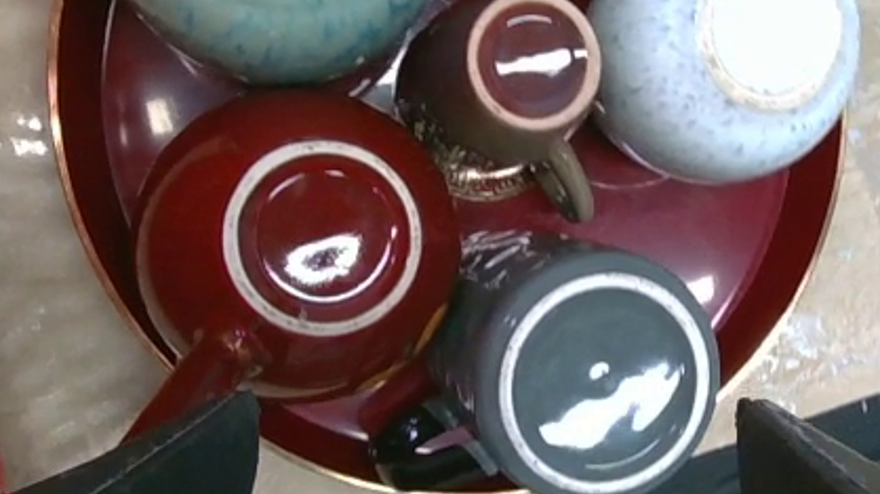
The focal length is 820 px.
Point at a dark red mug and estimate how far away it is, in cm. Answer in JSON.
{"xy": [300, 238], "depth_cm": 22.9}
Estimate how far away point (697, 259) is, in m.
0.358
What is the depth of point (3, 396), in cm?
29.5
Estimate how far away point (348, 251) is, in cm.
23.3
